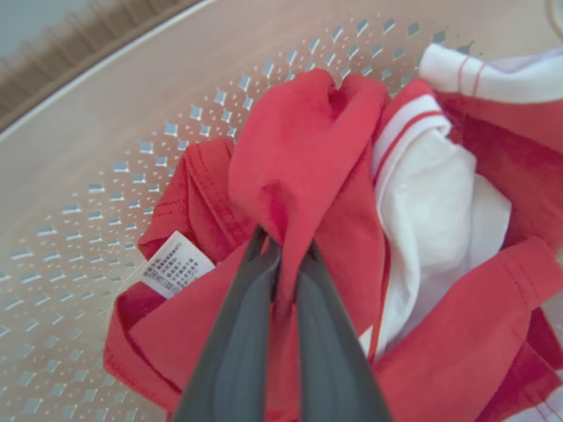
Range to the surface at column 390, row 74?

13.6 centimetres

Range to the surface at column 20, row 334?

10.6 centimetres

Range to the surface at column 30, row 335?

11.1 centimetres

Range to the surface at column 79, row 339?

13.9 centimetres

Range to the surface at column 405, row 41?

12.2 centimetres

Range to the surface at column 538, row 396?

13.8 centimetres

